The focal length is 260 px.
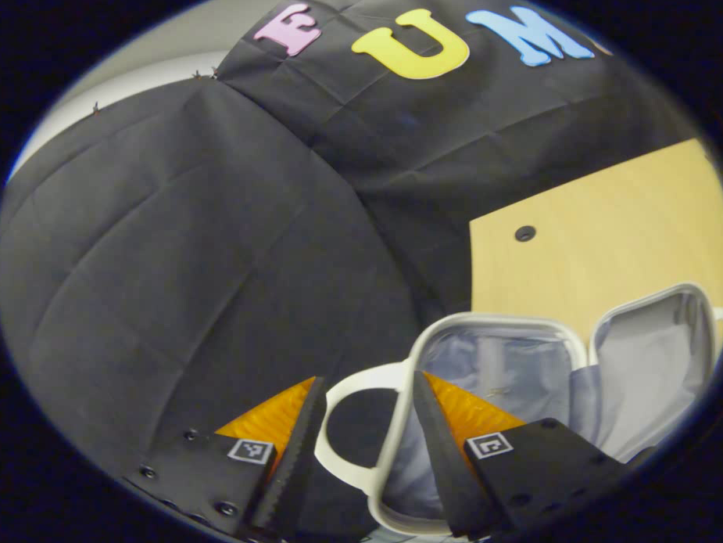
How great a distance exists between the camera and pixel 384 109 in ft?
2.554

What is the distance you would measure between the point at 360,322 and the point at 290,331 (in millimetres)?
303

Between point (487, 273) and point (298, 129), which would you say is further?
point (298, 129)

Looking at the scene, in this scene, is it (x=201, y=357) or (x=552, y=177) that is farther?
(x=552, y=177)

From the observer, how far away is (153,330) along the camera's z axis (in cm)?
42.5

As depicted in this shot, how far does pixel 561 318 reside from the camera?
34.2 cm

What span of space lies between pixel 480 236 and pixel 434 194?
0.386 meters

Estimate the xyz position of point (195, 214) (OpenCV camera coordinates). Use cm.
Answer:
(-49.0, -19.0, 60.1)

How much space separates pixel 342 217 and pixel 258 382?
0.802 meters

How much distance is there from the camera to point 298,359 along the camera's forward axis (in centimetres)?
68.4

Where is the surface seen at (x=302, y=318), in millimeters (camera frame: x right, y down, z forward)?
(-185, 167, 751)

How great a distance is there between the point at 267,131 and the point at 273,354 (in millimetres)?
1027

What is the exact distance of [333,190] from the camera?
1071mm

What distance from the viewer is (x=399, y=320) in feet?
3.587

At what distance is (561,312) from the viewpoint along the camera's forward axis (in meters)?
0.348

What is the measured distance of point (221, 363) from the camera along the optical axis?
522mm

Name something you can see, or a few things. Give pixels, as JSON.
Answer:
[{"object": "table", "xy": [614, 228]}]

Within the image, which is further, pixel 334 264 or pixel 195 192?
pixel 334 264
